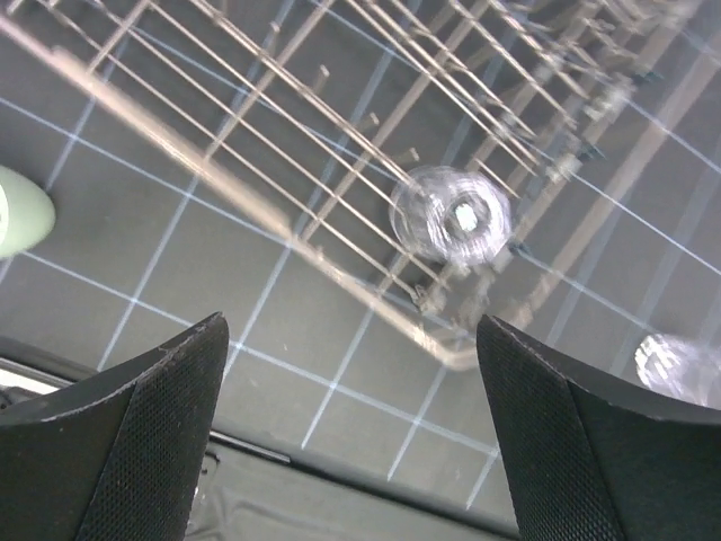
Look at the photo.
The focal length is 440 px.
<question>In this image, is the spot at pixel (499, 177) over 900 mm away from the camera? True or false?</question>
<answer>False.</answer>
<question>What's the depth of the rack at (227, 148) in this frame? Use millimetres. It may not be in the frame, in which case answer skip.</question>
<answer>408 mm.</answer>
